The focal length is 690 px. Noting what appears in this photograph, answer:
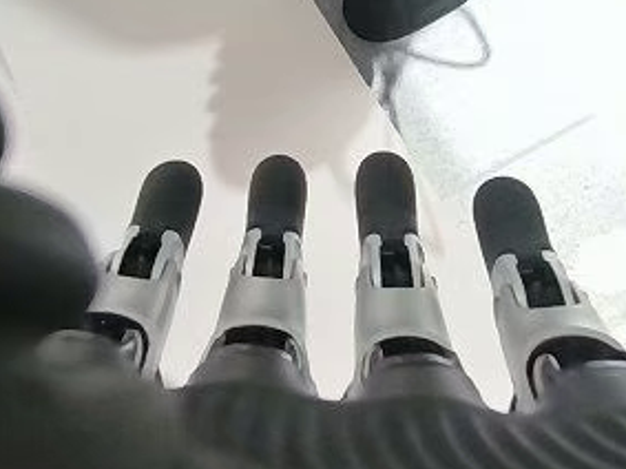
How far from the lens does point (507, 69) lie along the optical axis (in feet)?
1.76

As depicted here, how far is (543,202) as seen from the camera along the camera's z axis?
1.843ft

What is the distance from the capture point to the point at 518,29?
1.725 ft

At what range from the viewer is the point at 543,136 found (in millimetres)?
546

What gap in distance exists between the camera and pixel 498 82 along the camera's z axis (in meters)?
0.54

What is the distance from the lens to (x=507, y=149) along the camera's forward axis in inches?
21.88

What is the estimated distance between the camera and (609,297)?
0.57 meters
